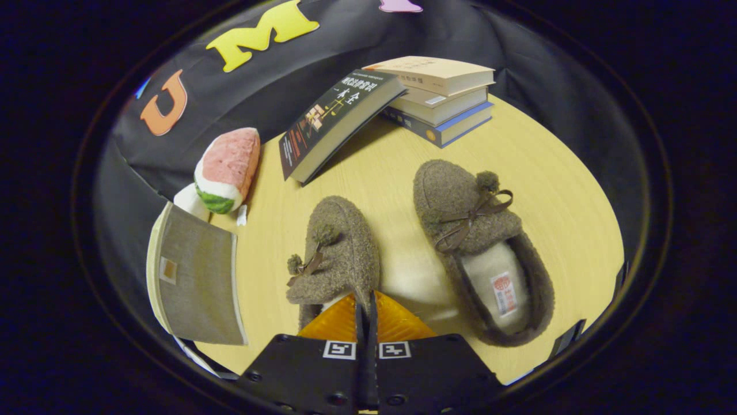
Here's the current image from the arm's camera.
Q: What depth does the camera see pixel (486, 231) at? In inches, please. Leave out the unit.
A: 5.2
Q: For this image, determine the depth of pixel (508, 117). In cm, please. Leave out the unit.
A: 27.3
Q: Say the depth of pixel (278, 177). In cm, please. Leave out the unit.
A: 36.7
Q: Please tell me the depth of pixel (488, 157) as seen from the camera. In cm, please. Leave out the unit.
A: 23.6
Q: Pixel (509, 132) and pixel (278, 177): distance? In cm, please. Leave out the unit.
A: 49.4
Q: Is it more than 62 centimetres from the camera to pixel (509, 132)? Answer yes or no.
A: no
